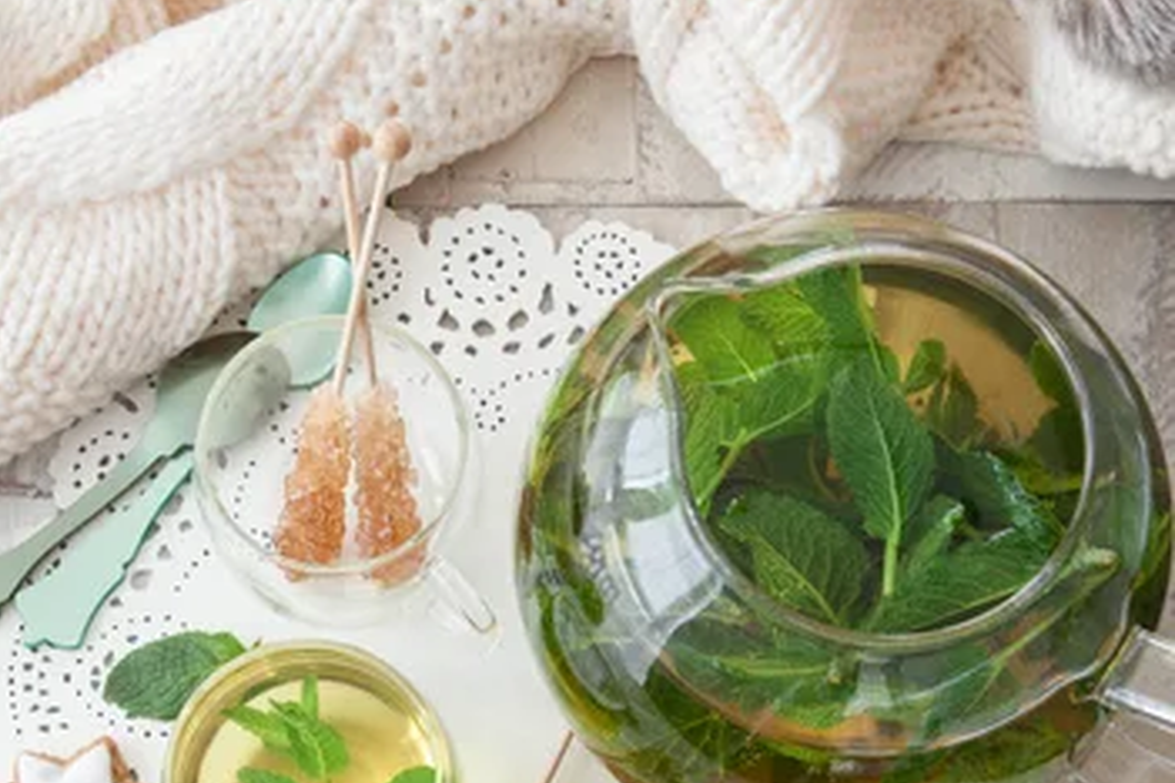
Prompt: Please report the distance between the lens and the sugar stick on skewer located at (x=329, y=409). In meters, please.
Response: around 0.971 m

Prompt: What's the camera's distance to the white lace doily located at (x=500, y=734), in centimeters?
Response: around 100.6 cm

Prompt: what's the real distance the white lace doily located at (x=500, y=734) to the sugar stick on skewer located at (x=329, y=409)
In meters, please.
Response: around 0.110 m

